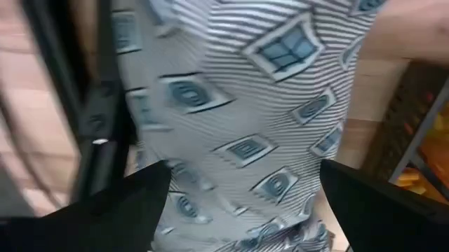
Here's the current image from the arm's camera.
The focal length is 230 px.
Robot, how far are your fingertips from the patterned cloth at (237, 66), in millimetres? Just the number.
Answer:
64
